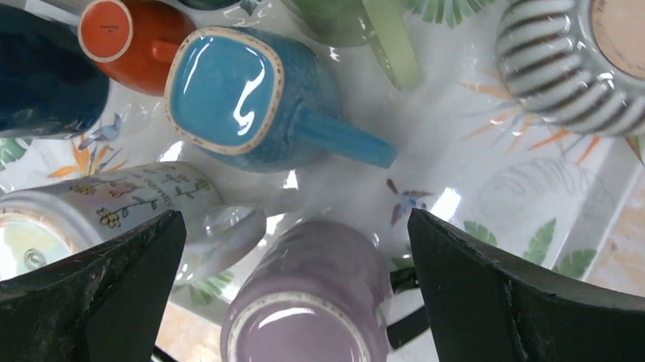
Would denying that the small orange mug at (133, 29) is to the left of the blue mug at (19, 84) be a mistake?
(A) yes (B) no
B
If the camera image were flipped horizontally, on which side of the small orange mug at (133, 29) would the blue mug at (19, 84) appear, right or left?
(A) right (B) left
A
If this photo were flipped upside down, would the small orange mug at (133, 29) appear below the blue mug at (19, 84)?
(A) yes (B) no
A
